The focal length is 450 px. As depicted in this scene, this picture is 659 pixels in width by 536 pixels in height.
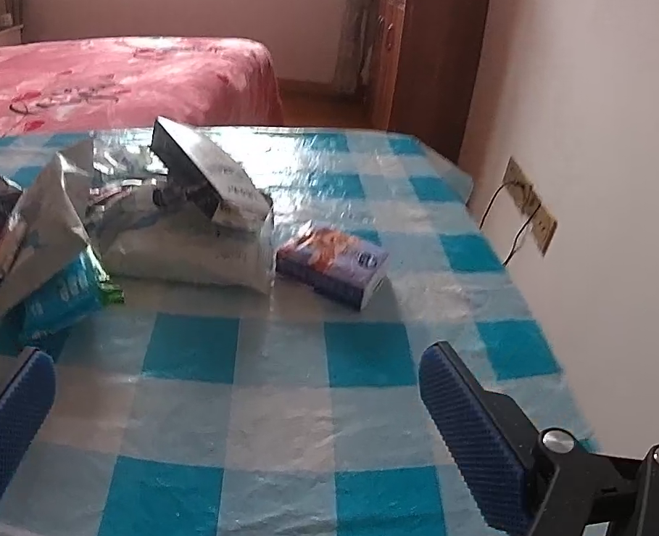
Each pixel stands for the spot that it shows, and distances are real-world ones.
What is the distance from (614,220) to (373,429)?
72.5 cm

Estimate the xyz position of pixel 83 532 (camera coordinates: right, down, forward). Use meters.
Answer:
(-0.110, 0.133, 0.164)

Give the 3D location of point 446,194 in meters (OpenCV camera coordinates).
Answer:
(0.129, -0.077, 0.474)

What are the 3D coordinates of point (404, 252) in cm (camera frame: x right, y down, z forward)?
(6.5, -1.3, 38.3)

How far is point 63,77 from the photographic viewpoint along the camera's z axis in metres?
1.032

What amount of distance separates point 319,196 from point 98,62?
1.225m

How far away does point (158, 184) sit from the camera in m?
0.335

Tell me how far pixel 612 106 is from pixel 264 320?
81.4cm

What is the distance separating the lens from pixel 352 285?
306 mm

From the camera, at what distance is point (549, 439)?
0.076 metres

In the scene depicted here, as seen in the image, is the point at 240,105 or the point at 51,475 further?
the point at 240,105

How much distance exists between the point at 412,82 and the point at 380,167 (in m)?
1.202

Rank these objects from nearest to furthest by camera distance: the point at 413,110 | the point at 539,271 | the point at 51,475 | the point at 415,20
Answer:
the point at 51,475 → the point at 539,271 → the point at 415,20 → the point at 413,110

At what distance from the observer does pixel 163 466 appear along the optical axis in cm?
20.5

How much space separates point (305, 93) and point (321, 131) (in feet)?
7.181

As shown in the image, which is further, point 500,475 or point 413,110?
point 413,110

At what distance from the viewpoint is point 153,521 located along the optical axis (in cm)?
17.9

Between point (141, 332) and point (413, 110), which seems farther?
point (413, 110)

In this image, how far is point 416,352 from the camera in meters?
0.293

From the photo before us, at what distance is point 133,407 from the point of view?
0.228m

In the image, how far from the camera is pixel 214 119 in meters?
1.033

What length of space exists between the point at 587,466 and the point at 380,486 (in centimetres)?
16.8

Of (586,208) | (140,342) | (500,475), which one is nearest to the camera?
(500,475)
